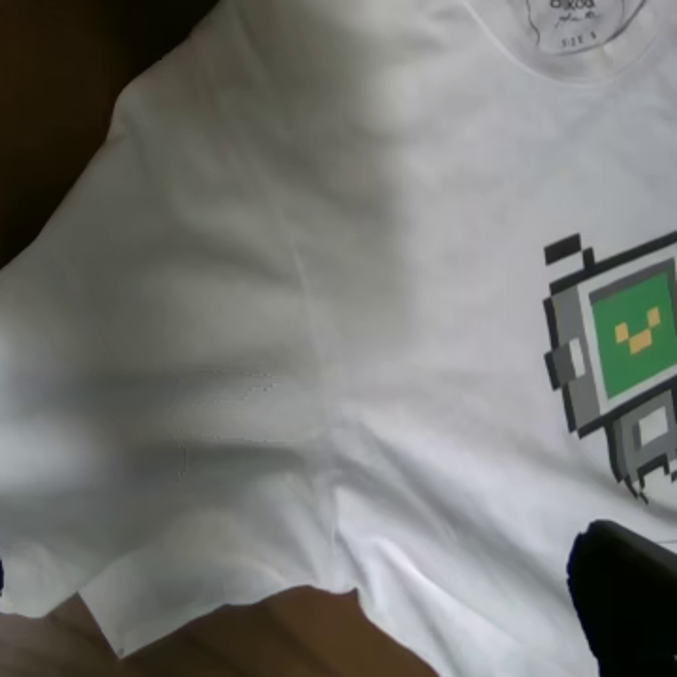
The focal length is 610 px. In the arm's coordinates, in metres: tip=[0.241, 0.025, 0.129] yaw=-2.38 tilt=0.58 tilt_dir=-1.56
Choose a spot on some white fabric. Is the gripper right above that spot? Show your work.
White fabric: at (230, 405)
Going straight down, the gripper lands at: (129, 413)
Offset right in the image ≈ 0.039 m
Offset up in the image ≈ 0.002 m
Image right, in the arm's axes = (cos(yaw), sin(yaw)) = (cos(-2.38), sin(-2.38)) = (-0.724, -0.690)
Image up, in the arm's axes = (-sin(yaw), cos(yaw)) = (0.690, -0.724)
Move = offset right × image right + offset up × image up = 0.039 × (-0.724, -0.690) + 0.002 × (0.690, -0.724) = (-0.027, -0.028) m
New position = tip + move = (0.241, 0.025) + (-0.027, -0.028) = (0.214, -0.003) m
Length of the move = √((-0.027)² + (-0.028)²) = 0.039 m
Lined up (within 0.02 m)? 0.039 ≥ 0.02, so no
